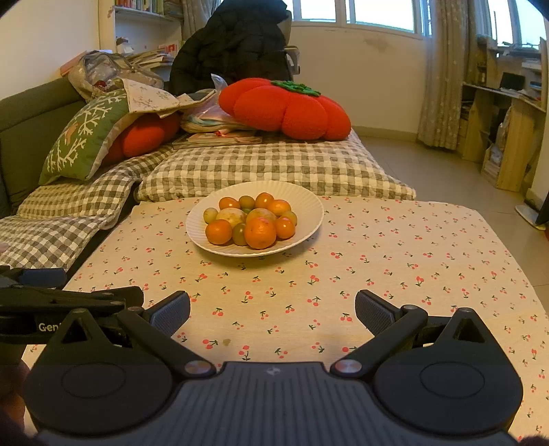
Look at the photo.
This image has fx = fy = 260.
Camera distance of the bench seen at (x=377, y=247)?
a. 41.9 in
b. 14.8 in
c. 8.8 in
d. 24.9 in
b
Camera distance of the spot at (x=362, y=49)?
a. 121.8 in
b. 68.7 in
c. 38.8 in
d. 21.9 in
b
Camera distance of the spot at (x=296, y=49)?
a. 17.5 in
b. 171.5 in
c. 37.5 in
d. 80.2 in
c
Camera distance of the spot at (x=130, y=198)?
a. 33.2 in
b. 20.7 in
b
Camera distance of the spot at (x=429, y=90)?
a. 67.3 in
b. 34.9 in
a
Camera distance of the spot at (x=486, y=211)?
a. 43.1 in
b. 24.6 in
a
